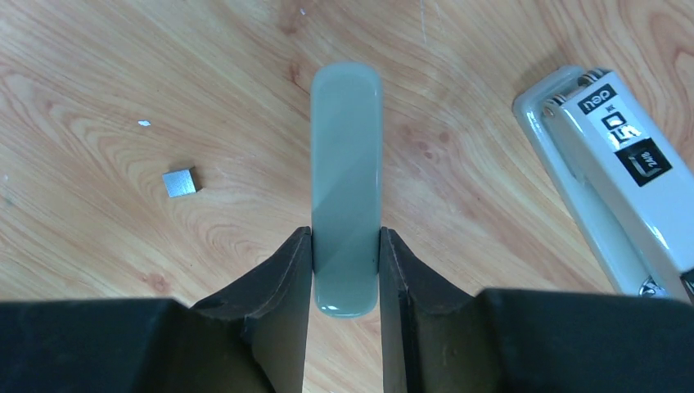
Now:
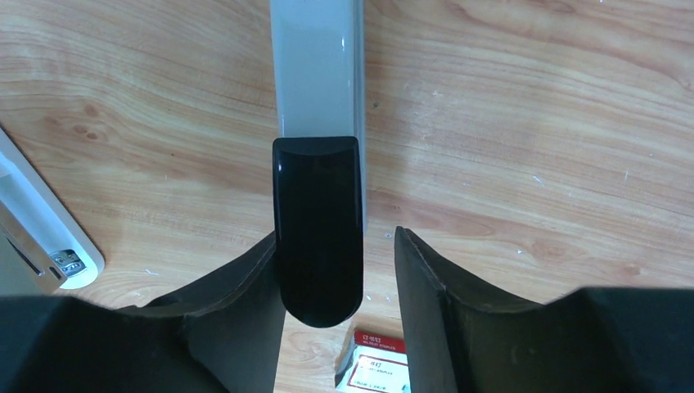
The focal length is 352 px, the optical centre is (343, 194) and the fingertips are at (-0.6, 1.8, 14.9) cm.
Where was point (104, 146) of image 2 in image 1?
[431, 168]
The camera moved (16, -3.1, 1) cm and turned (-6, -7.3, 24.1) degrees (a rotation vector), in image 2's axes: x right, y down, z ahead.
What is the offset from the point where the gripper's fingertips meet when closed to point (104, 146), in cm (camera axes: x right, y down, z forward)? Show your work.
Match in image 1: (431, 168)
Lens distortion: small
With the camera's turn undone = (431, 168) rotated by (6, 7.3, -24.1) degrees = (454, 84)
Disparity in x = 454 - 104 = 350 px
Pixels from centre = 454 - 343 = 111 px
Depth = (focal length * move right - pixels from centre * move ahead) / disparity = (352 * 16 - 111 * 1) / 350 = (5632 - 111) / 350 = 5521 / 350 = 15.8 cm
Right of the camera ~ -10.9 cm
Down from the camera ~ -2.2 cm
From the fingertips = (right, down, depth) - fingertips = (-10.9, -2.2, 15.8) - (-0.6, 1.8, 14.9) = (-10.3, -4.0, 0.9) cm
Between the fingers? no
